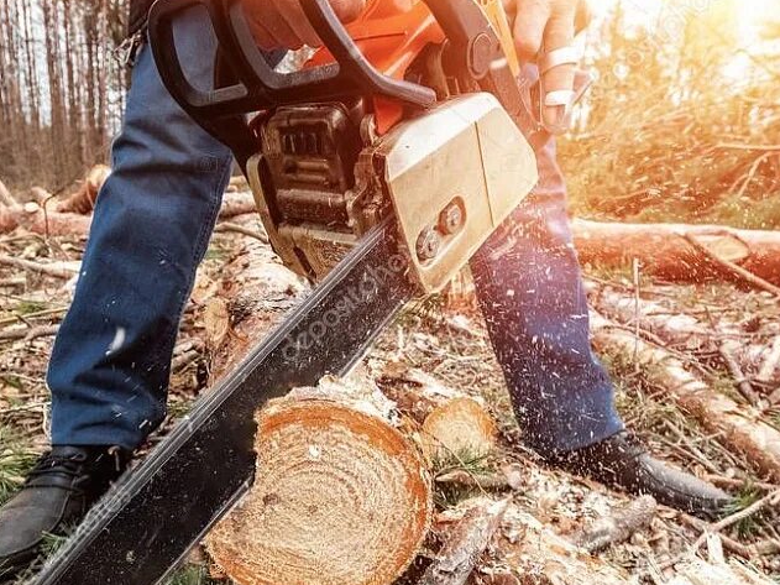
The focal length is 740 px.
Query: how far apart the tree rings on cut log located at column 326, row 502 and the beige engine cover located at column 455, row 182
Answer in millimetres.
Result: My estimate is 314 mm.
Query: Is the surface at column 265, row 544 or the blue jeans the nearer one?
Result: The surface at column 265, row 544 is closer.
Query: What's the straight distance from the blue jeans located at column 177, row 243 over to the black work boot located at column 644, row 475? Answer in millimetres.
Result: ~663 mm
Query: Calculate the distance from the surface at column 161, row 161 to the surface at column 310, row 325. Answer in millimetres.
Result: Straight line: 370 mm.
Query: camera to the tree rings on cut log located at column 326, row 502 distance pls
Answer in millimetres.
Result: Roughly 617 mm from the viewpoint.
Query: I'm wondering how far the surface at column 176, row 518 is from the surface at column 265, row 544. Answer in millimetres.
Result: Estimated: 90 mm.
